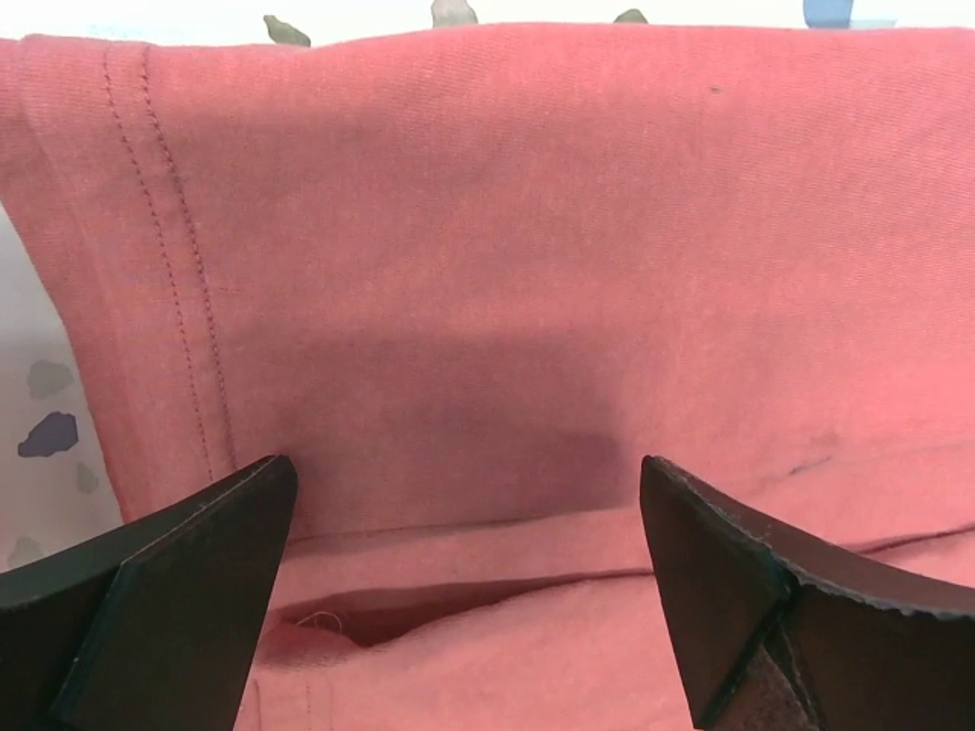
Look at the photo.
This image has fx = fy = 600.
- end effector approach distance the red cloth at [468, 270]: 3 cm
